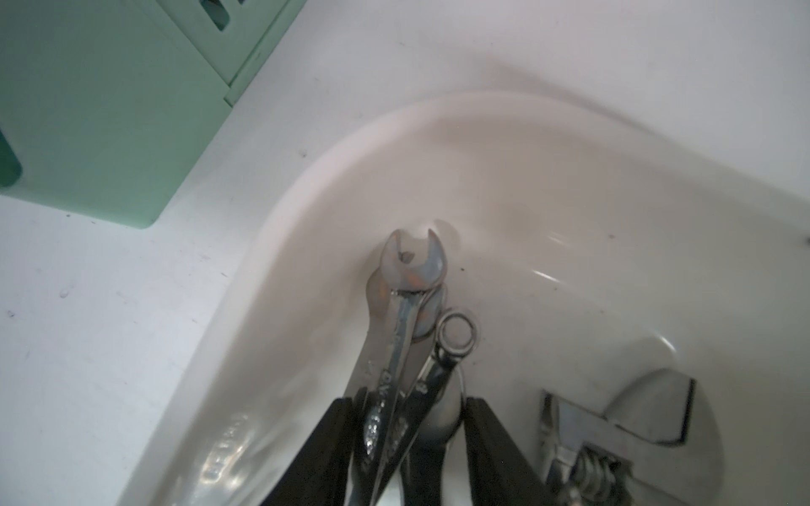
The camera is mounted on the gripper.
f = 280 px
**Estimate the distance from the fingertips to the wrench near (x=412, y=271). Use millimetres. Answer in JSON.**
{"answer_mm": 45}

